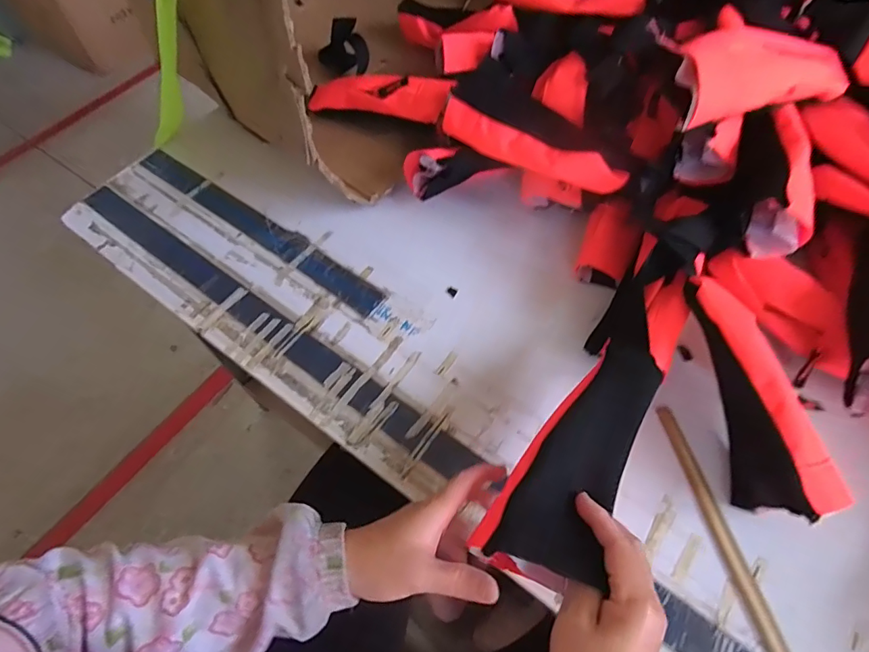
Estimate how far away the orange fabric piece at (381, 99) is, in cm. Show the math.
Endpoints: (312, 91), (446, 102)
True span ≈ 19.2 cm
Span in the image = √((446 − 312)² + (102 − 91)²) = 134 px
Focal length ≈ 480 px
Distance from the camera = focal length × true span ÷ span in the image = 480 × 19.2 ÷ 134 = 68.8 cm
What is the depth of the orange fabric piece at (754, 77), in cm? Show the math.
Endpoints: (686, 117), (848, 82)
True span ≈ 16.6 cm
Span in the image = √((848 − 686)² + (117 − 82)²) = 166 px
Distance from the camera = focal length × true span ÷ span in the image = 480 × 16.6 ÷ 166 = 48.0 cm
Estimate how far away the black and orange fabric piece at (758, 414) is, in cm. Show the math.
Endpoints: (687, 283), (817, 521)
True span ≈ 25.4 cm
Span in the image = √((817 − 687)² + (521 − 283)²) = 271 px
Distance from the camera = focal length × true span ÷ span in the image = 480 × 25.4 ÷ 271 = 45.0 cm
